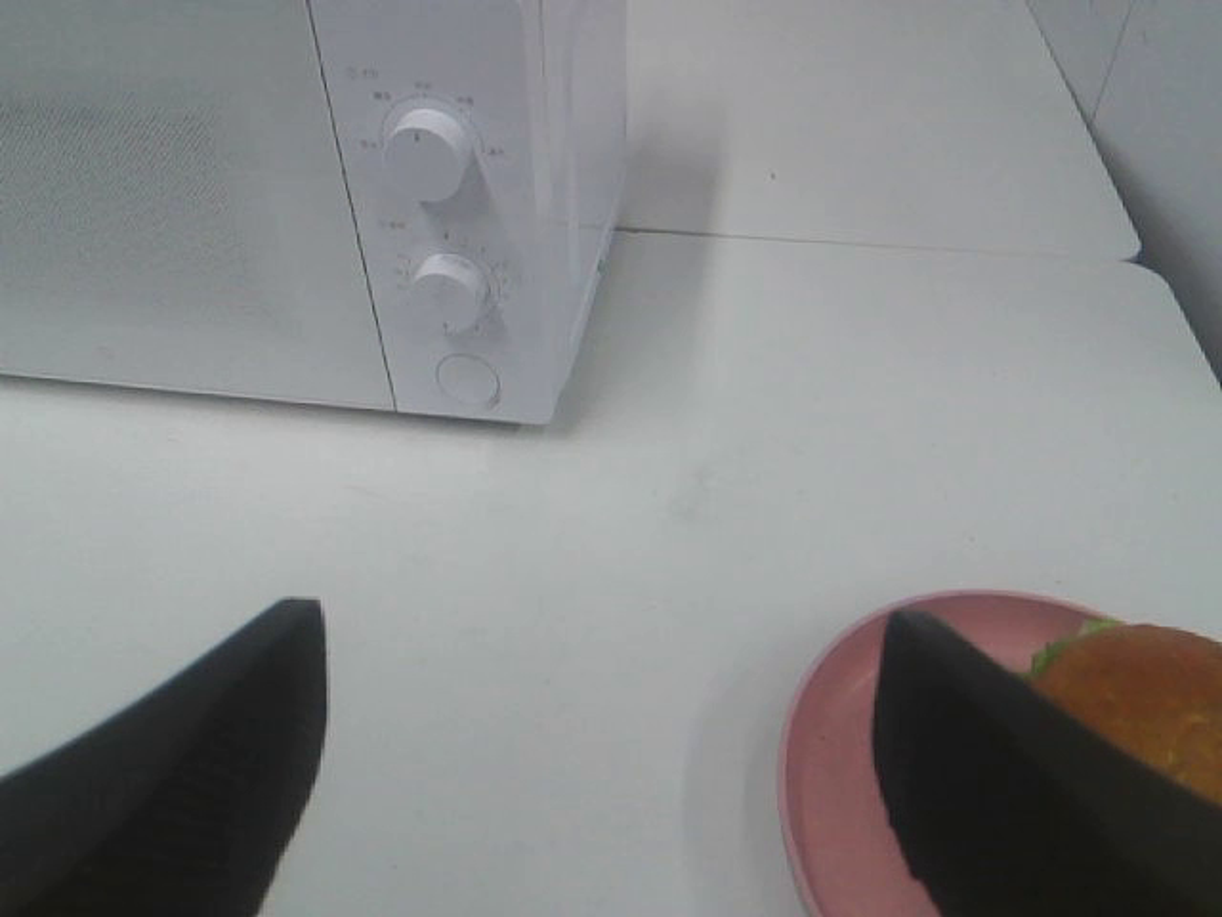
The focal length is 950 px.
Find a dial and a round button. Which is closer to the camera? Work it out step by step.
Dial: at (451, 287), depth: about 47.1 cm
Round button: at (426, 151), depth: about 42.3 cm
Compare the depths: 42.3 < 47.1
Answer: round button
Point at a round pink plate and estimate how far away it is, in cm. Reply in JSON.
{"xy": [850, 874], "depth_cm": 37.0}
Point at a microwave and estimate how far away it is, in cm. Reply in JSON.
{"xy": [312, 201], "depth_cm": 46.9}
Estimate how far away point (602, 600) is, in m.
0.473
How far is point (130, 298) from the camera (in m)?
0.529
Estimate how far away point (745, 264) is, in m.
0.691
